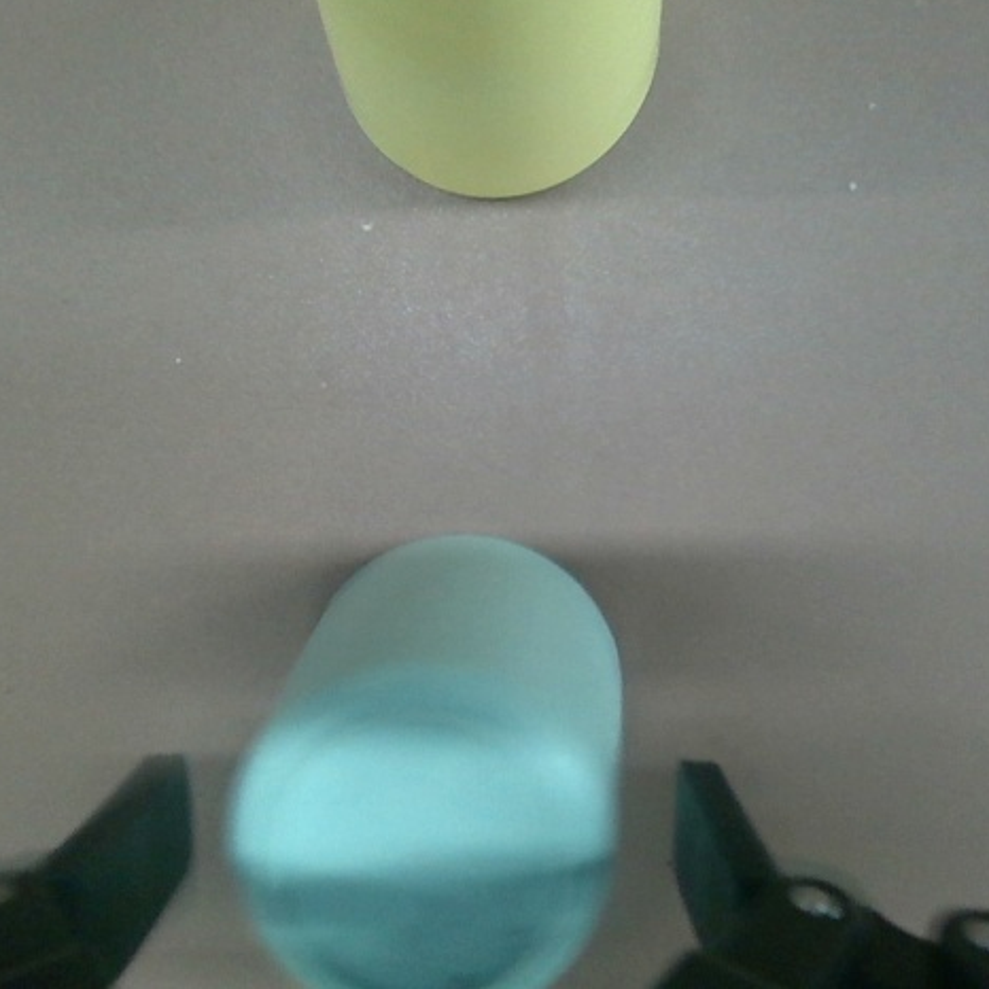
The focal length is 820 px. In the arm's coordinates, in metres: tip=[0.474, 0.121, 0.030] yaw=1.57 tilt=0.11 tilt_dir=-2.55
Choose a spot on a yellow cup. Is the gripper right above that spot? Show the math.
Yellow cup: pixel (487, 79)
Where the gripper would land: (441, 781)
Gap right in the picture ≈ 0.012 m
Gap up in the picture ≈ 0.131 m
Picture right, in the arm's axes = (cos(yaw), sin(yaw)) = (cos(1.57), sin(1.57)) = (0.001, 1.000)
Picture up, in the arm's axes = (-sin(yaw), cos(yaw)) = (-1.000, 0.001)
Move = gap right × picture right + gap up × picture up = 0.012 × (0.001, 1.000) + 0.131 × (-1.000, 0.001) = (-0.131, 0.012) m
Target = tip + move = (0.474, 0.121) + (-0.131, 0.012) = (0.343, 0.133) m
Length of the move = √((-0.131)² + 0.012²) = 0.132 m
Lined up (within 0.02 m)? 0.132 ≥ 0.02, so no
